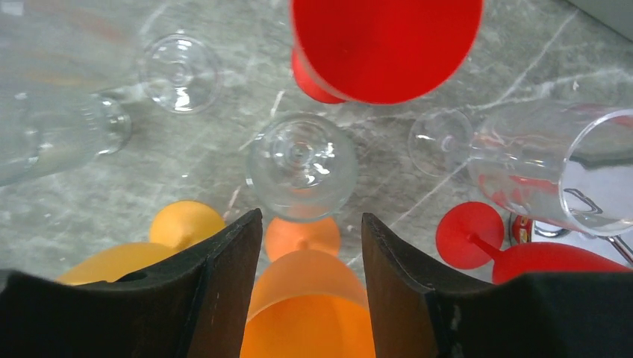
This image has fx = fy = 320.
3D distance between the spot at x=25, y=78 and the spot at x=84, y=66 (mm) = 51
3D dist the spot at x=595, y=33 to the spot at x=128, y=152 (mm) = 460
lens-to-spot at x=172, y=65 distance (mm) = 284
the spot at x=595, y=33 distance from viewpoint (mm) = 313
true distance the spot at x=117, y=206 to the spot at x=172, y=65 (mm) = 142
depth to the spot at x=117, y=206 (mm) = 303
